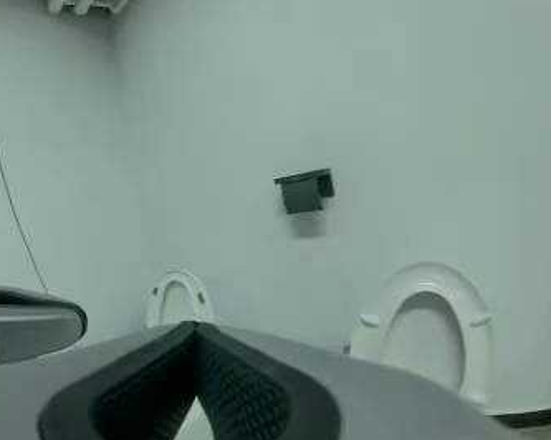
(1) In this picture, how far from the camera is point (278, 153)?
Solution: 97.3 cm.
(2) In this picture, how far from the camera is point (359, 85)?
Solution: 80.2 cm.
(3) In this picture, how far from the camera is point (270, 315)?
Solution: 112.5 cm.
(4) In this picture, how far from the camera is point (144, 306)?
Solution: 138.3 cm.
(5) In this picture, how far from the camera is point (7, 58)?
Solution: 68.1 cm.
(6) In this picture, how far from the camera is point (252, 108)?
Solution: 97.8 cm.
